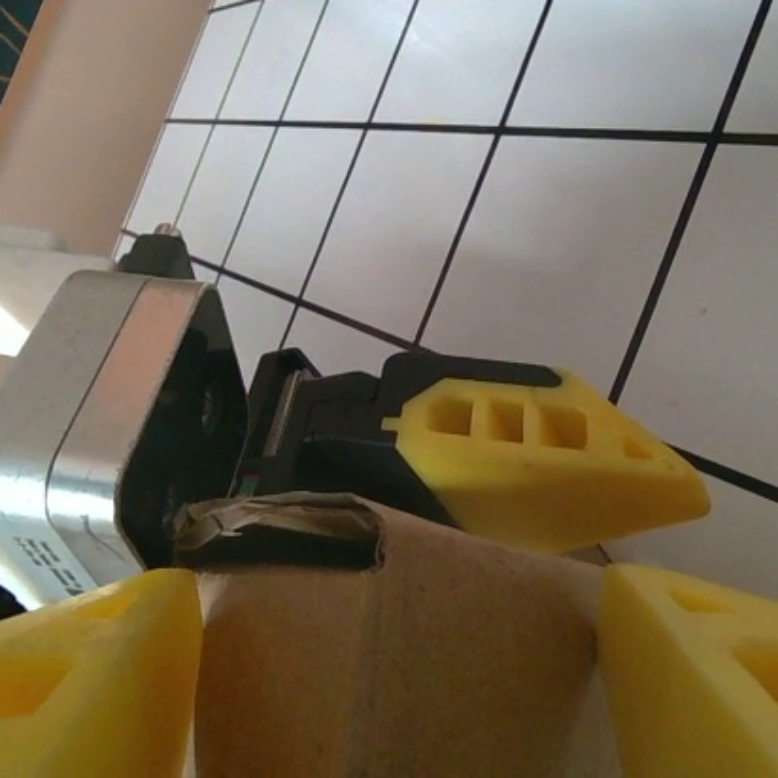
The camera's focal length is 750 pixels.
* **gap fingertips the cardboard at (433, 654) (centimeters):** 1.0
